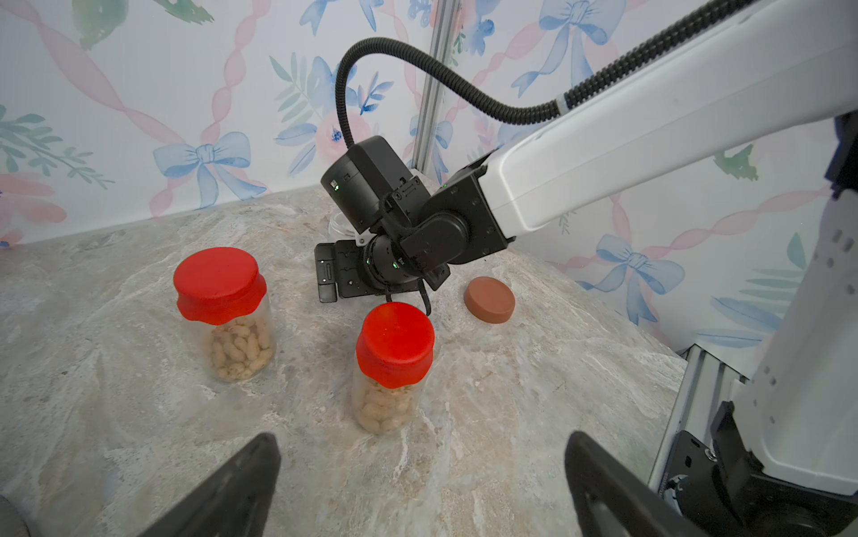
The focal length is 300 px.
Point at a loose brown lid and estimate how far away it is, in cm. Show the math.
Pixel: (490, 300)
Edge pixels: (466, 288), (513, 312)
Size in the image = √((513 − 466)² + (312 − 288)²) = 53 px
Real size ≈ 7.9 cm
Distance = focal length × real size ÷ size in the image = 300 × 7.9 ÷ 53 = 44.7 cm
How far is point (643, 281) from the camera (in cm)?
55.2
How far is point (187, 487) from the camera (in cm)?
25.9
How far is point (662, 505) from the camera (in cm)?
6.6
